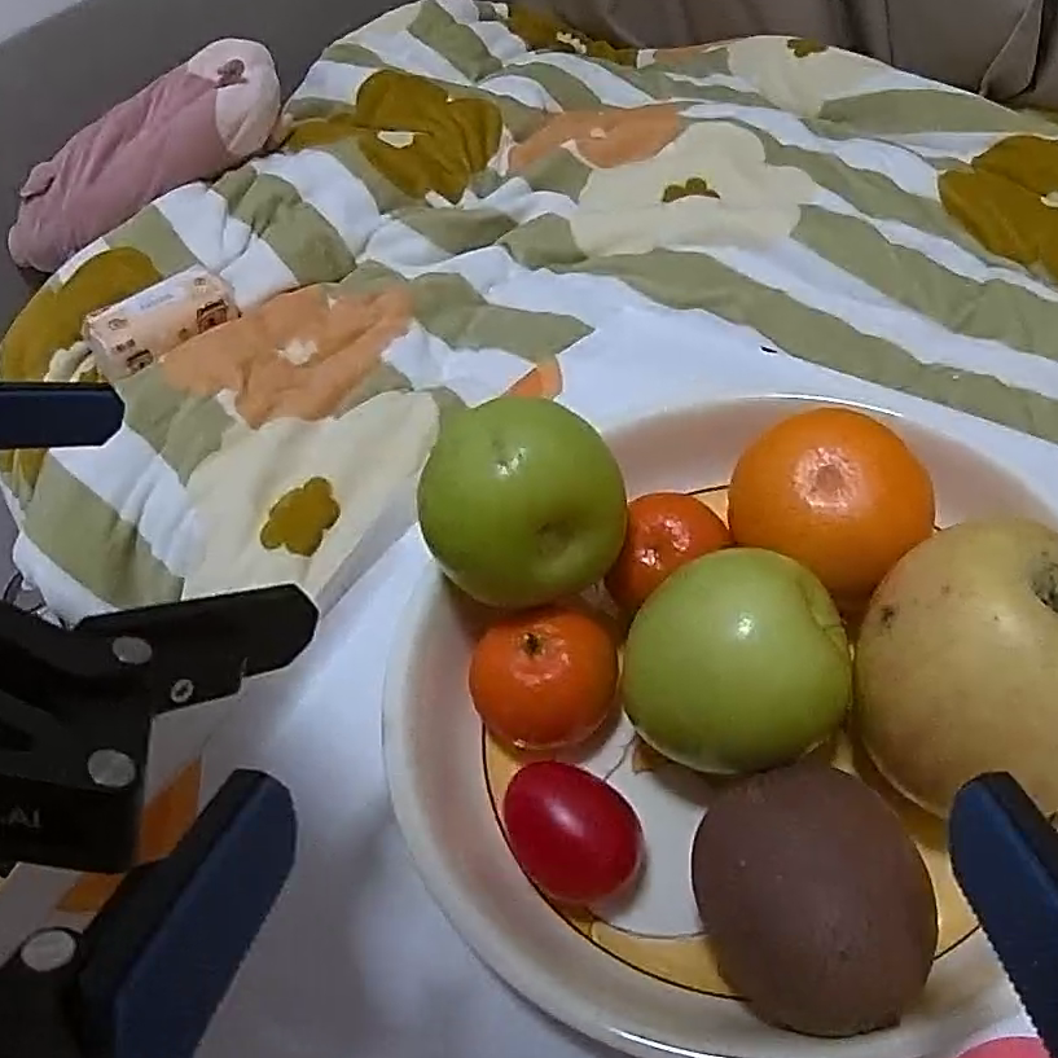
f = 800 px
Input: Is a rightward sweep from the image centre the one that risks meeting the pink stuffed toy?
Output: no
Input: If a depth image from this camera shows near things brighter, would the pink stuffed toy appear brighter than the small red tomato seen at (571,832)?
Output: no
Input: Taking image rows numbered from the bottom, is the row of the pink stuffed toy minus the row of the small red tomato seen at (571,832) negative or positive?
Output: positive
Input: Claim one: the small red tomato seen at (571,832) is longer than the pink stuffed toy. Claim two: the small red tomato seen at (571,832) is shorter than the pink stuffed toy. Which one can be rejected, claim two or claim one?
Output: claim one
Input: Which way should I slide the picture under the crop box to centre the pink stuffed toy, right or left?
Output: right
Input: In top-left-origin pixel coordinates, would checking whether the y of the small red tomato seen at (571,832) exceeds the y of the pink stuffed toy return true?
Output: yes
